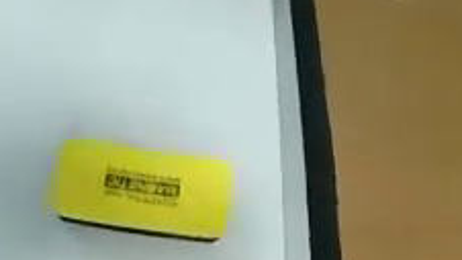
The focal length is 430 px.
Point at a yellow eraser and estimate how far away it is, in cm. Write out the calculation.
Location: (113, 187)
Edges: (56, 176), (230, 204)
Span in pixels = sqrt((230 - 56)^2 + (204 - 176)^2) = 176 px
Real span ≈ 10.8 cm
Depth = focal length * real span / span in pixels = 430 * 10.8 / 176 = 26.4 cm
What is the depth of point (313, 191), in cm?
31.5
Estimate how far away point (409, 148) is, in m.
1.39
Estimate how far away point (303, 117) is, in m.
0.34
